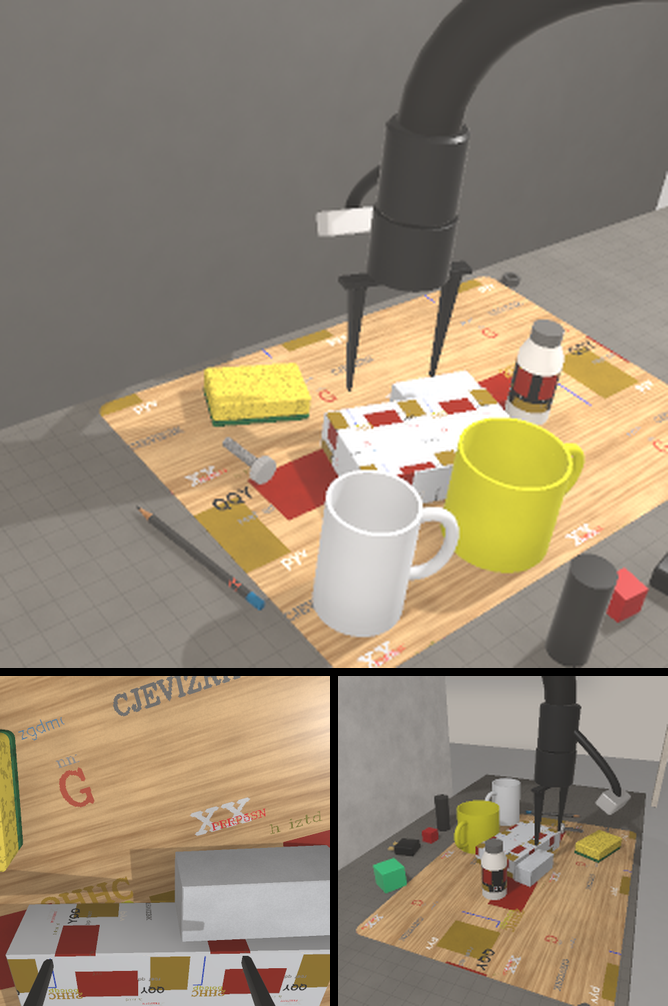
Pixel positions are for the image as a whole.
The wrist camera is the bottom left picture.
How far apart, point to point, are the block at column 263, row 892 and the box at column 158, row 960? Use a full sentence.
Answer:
Measured in 3D, the distance from the block at column 263, row 892 to the box at column 158, row 960 is 60 mm.
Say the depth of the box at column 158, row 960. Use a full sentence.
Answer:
The distance from the camera to the box at column 158, row 960 comes out to 154 mm.
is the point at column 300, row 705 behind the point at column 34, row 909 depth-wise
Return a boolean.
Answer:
false
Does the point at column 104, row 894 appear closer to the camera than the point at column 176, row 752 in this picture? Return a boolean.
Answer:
false
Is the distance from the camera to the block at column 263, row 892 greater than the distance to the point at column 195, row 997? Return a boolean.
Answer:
false
